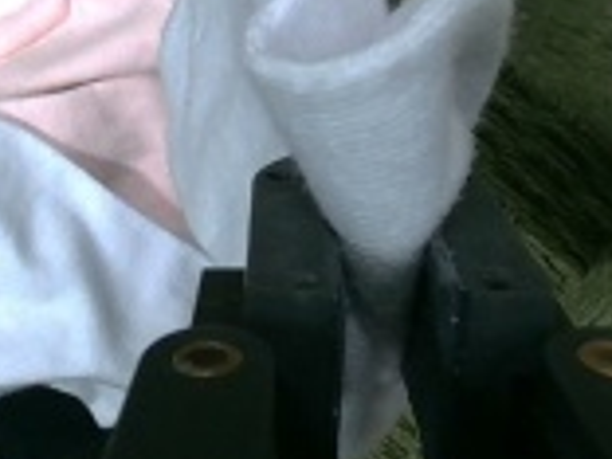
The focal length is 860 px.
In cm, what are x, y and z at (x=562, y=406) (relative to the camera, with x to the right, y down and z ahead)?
(2.1, 1.4, 7.0)

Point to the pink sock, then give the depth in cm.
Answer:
[41,37], 27.0 cm

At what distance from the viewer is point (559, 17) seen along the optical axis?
0.22 metres

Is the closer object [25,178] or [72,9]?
[25,178]

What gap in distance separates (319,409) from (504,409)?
0.02 m

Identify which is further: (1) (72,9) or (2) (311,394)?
(1) (72,9)

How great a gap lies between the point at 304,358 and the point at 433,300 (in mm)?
16

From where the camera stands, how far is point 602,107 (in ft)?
0.83

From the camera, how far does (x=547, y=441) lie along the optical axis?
7.3 cm

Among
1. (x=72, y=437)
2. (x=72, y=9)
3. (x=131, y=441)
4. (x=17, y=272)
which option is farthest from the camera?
(x=72, y=437)

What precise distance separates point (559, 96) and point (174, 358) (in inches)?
9.06

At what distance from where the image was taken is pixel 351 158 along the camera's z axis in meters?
0.08

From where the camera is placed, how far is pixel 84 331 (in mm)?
248

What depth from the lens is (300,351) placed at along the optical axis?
3.16 inches

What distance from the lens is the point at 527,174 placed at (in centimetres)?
29.0

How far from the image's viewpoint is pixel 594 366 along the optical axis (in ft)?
0.24

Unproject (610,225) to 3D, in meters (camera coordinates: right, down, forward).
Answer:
(0.102, -0.002, 0.290)

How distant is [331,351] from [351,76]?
0.03 metres
